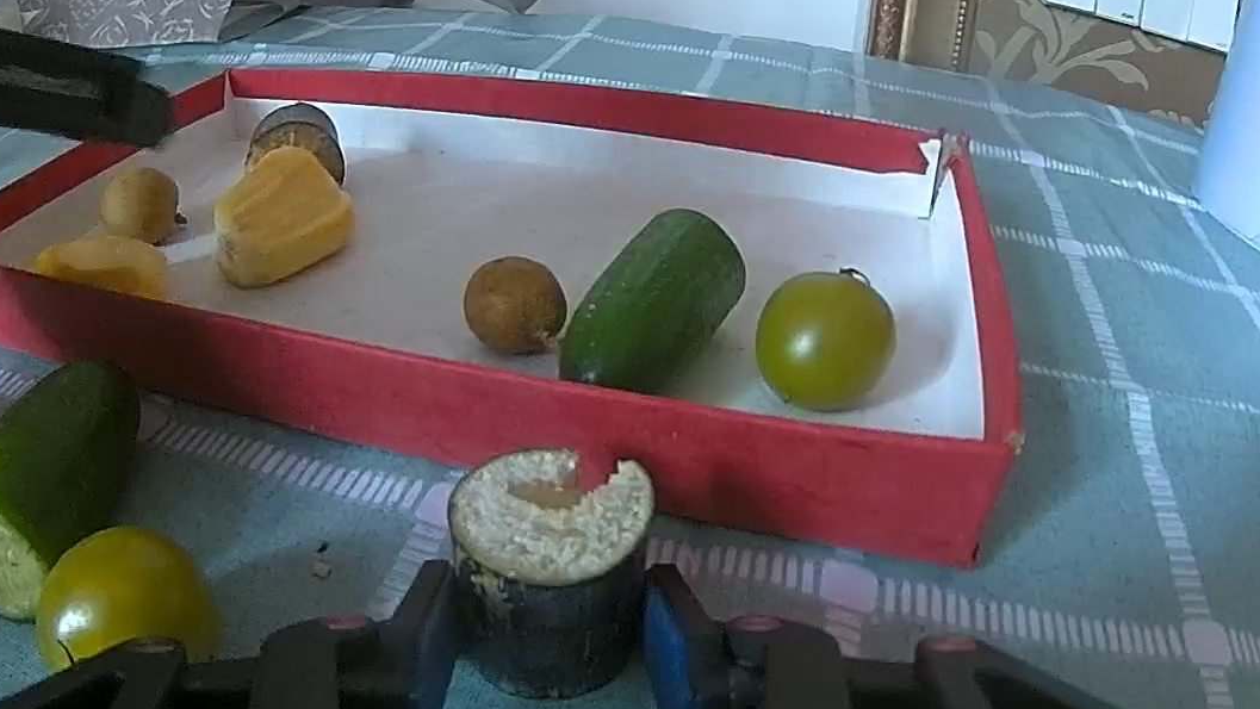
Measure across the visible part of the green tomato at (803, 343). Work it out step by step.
Actual size ~ 3.6 cm
Edges: (753, 348), (896, 335)
Size in the image = sqrt((896 - 753)**2 + (348 - 335)**2) = 144 px
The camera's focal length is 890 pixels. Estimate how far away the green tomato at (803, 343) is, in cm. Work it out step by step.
Distance from the camera = focal length * actual size / size in the image = 890 * 3.6 / 144 = 22.2 cm
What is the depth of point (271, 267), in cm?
26.7
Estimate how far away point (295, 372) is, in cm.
19.9
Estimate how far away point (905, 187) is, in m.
0.314
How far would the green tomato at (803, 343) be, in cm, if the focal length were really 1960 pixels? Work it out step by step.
Distance from the camera = focal length * actual size / size in the image = 1960 * 3.6 / 144 = 49.0 cm
